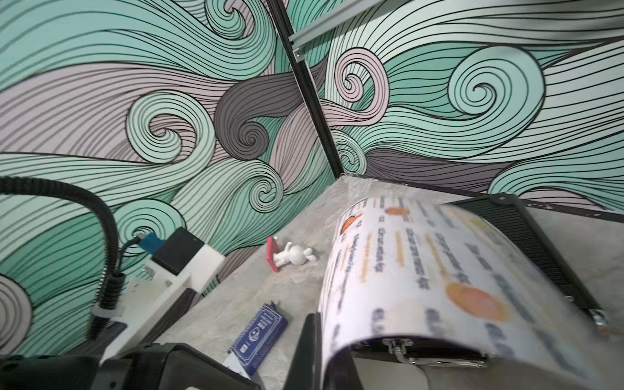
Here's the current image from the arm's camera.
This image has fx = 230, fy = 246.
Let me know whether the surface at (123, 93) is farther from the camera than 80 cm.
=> nope
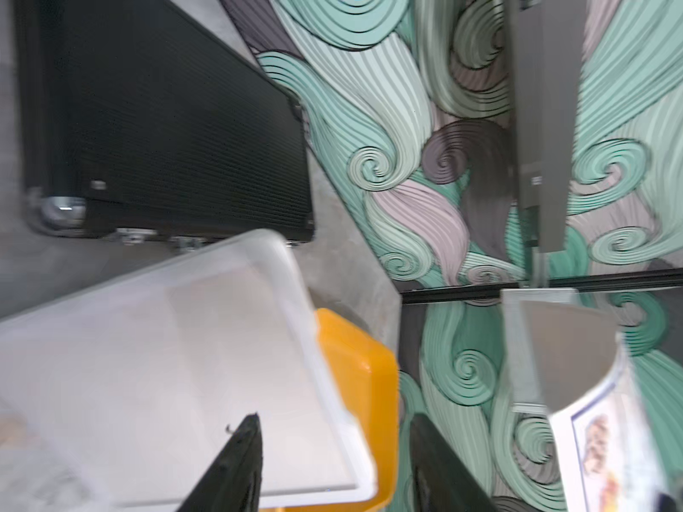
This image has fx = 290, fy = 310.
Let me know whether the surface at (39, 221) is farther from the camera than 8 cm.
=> yep
